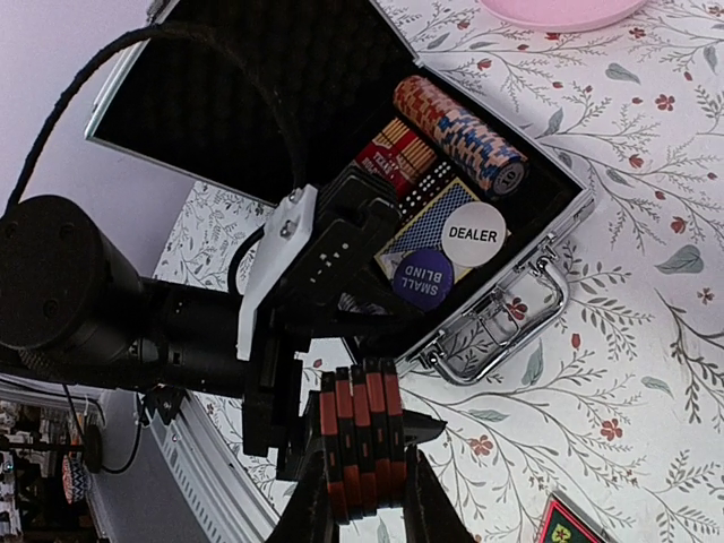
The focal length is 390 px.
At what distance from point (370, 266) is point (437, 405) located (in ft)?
0.385

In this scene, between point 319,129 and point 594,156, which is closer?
point 594,156

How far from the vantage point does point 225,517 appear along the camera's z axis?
1.169ft

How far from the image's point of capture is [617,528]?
0.537 feet

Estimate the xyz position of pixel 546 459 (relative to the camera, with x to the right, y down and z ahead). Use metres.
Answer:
(0.117, 0.121, 0.207)

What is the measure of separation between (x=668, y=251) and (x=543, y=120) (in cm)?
14.1

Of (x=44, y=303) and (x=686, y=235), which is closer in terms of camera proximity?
(x=44, y=303)

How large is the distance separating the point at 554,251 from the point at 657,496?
17.5 centimetres

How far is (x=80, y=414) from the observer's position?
0.715 meters

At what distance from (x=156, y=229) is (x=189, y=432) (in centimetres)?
38.6

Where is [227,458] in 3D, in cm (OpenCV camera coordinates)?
(-15.2, 21.2, 38.0)

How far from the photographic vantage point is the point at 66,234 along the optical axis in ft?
0.345

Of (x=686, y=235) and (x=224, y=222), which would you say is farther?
(x=224, y=222)

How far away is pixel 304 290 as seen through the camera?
0.149 meters

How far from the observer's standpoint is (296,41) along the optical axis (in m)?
0.265

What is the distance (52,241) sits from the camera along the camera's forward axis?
0.103 m

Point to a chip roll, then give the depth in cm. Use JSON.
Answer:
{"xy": [463, 132], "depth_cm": 26.0}

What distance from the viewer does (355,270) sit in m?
0.145
